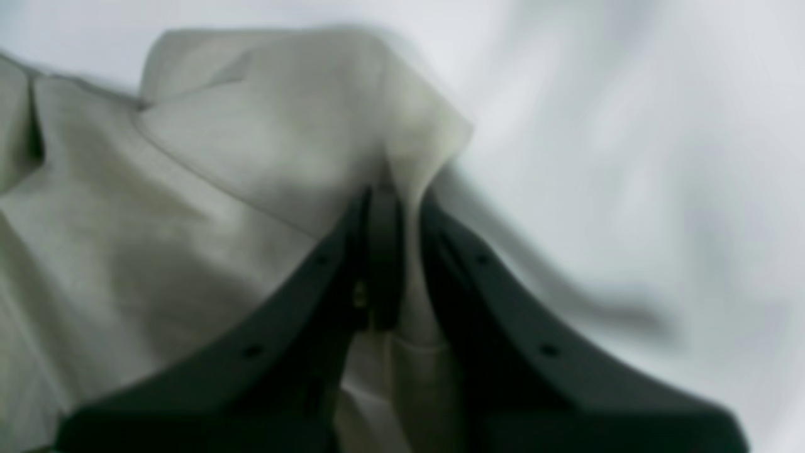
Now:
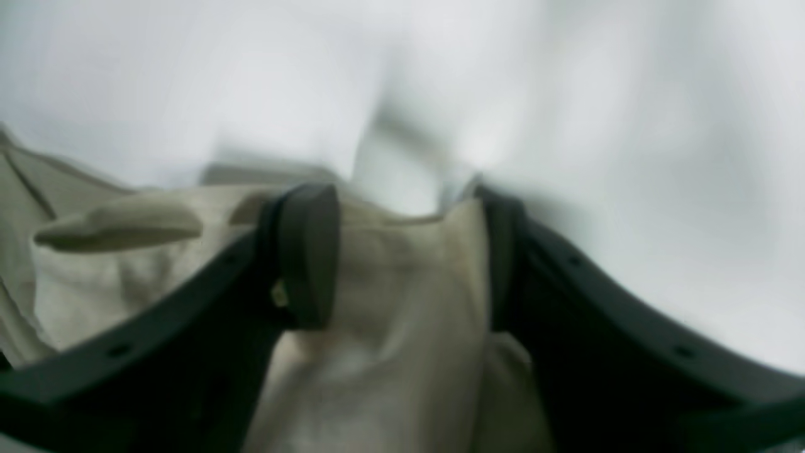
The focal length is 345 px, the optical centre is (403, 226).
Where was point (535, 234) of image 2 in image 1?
on the gripper
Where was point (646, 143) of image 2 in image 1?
out of view
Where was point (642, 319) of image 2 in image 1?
on the gripper
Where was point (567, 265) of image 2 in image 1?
on the gripper
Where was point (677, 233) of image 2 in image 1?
out of view
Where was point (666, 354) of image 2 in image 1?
on the gripper
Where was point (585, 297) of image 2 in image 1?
on the gripper
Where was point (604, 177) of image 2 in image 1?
out of view
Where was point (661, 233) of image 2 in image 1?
out of view
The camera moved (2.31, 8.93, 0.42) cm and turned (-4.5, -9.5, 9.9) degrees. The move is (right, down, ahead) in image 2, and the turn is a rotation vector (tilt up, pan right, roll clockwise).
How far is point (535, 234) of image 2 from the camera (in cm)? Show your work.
In image 1: it moves with the camera, so can't triangulate
Depth ≈ 8.3 cm
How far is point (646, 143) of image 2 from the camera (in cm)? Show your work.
In image 1: out of view, so can't triangulate
Depth ≈ 10.5 cm
